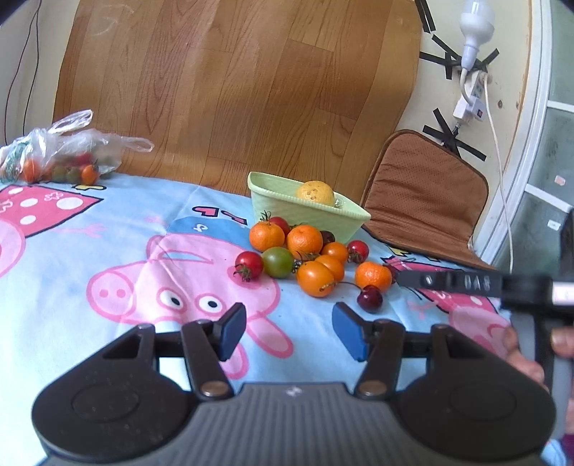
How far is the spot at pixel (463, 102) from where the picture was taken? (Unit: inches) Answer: 17.6
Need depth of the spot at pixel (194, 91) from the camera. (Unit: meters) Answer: 0.411
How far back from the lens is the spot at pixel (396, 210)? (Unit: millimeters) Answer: 563
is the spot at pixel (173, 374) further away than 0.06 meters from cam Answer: yes
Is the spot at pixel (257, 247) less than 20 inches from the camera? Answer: yes
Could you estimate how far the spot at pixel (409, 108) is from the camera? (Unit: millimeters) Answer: 481
